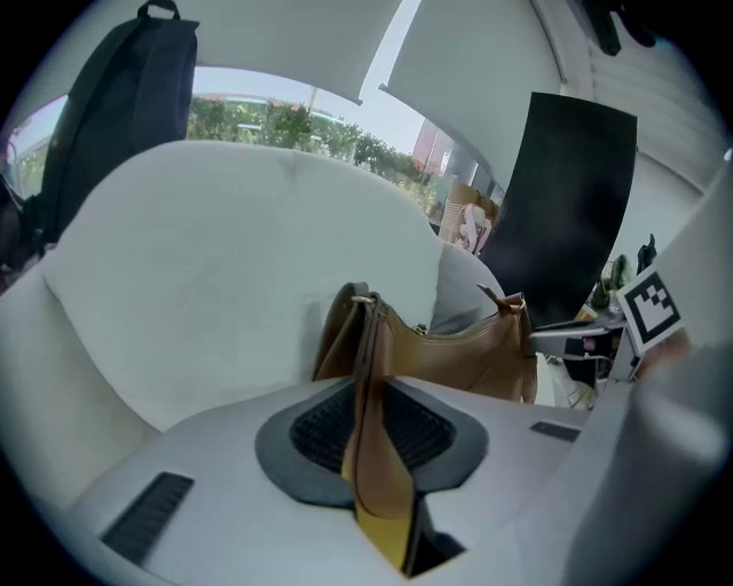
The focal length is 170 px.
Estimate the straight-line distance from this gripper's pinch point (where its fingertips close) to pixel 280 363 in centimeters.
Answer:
7.9

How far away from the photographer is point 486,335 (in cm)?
17.7

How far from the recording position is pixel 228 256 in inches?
4.13

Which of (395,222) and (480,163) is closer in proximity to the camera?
(395,222)

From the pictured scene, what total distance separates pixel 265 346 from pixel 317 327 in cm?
4.6

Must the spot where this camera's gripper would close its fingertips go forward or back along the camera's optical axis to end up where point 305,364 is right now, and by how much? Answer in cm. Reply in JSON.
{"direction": "forward", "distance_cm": 2.4}

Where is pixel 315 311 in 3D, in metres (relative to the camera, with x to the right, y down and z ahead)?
(-0.045, 0.019, 0.145)

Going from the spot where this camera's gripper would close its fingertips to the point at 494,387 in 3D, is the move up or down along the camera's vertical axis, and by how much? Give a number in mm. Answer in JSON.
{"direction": "down", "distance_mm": 62}

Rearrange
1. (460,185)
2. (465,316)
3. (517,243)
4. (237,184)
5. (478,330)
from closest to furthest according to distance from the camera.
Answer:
(237,184), (478,330), (465,316), (517,243), (460,185)

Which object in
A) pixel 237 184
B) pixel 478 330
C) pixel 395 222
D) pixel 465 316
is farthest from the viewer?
pixel 465 316

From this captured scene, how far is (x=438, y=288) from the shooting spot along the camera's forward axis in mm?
273

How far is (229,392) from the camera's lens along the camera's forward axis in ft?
0.318

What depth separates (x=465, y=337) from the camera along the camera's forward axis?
169mm

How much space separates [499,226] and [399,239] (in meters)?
0.478

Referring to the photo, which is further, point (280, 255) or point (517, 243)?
point (517, 243)

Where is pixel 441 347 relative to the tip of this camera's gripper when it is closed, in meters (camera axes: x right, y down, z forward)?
(0.064, 0.003, 0.048)

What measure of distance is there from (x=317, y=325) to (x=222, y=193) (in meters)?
0.135

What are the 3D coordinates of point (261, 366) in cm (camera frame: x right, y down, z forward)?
(-8.1, 5.9, 11.4)

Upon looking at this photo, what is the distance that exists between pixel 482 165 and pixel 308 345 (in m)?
0.993

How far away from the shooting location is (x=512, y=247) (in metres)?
0.435

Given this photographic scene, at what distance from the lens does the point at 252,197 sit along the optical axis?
116mm

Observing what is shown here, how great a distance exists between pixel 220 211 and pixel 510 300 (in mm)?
310

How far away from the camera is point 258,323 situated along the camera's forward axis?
0.116 meters

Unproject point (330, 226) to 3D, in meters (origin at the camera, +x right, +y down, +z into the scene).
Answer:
(-0.036, -0.062, 0.159)

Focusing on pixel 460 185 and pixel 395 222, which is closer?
pixel 395 222

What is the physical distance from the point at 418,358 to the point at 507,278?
0.514m

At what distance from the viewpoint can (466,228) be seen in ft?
1.883
